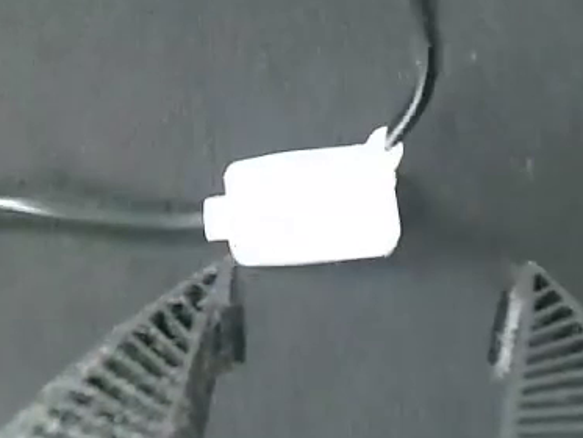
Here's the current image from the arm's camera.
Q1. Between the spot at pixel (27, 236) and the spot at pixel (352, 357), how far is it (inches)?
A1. roughly 4.1 in

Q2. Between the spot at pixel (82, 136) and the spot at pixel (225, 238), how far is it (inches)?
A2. roughly 2.2 in

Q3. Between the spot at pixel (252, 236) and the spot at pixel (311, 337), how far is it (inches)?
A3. roughly 1.4 in

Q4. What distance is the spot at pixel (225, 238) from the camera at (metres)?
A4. roughly 0.217 m

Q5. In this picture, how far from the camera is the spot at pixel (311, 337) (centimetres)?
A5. roughly 21.3 cm

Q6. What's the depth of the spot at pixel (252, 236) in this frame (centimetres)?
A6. roughly 21.2 cm

